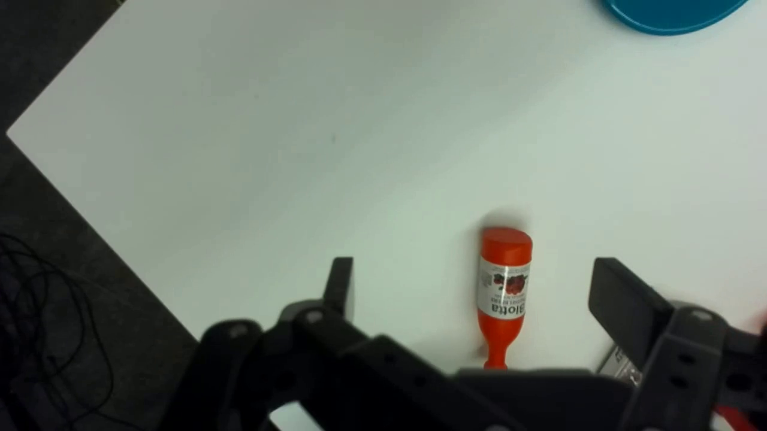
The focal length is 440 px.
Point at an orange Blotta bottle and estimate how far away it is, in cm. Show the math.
Pixel: (505, 290)
Endpoints: (476, 296), (525, 299)
Span in the image = sqrt((525 - 476)^2 + (299 - 296)^2) = 49 px
Real span: about 3.4 cm
Distance = focal length * real span / span in the image = 440 * 3.4 / 49 = 30.5 cm
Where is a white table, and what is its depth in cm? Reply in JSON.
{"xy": [335, 174], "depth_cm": 31.3}
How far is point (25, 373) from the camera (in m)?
1.525
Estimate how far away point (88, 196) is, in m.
0.342
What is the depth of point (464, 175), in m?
0.302
